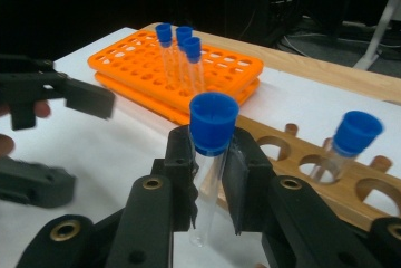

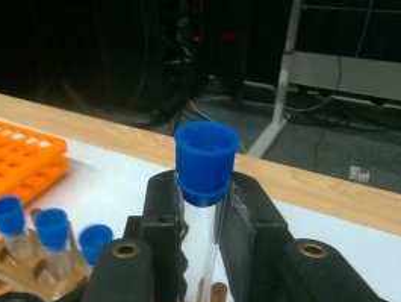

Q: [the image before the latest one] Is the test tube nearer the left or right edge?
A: right
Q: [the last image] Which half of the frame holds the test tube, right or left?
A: left
